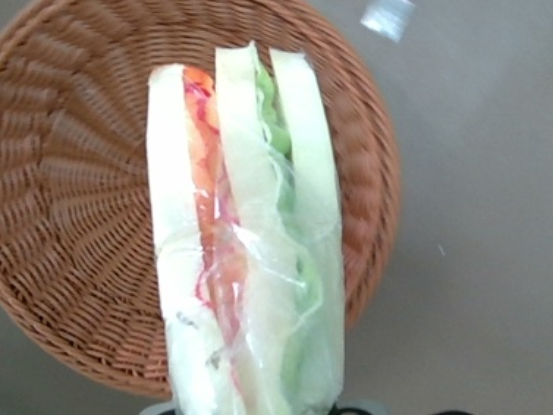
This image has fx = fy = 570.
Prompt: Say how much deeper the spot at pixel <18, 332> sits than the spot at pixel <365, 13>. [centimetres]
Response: 7.6cm

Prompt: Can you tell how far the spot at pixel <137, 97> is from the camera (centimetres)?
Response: 40.7cm

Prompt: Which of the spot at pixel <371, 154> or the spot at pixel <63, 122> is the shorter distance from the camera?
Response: the spot at pixel <371, 154>

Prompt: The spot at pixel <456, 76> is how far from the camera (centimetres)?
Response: 39.6cm

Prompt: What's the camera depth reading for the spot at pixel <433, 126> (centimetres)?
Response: 40.4cm

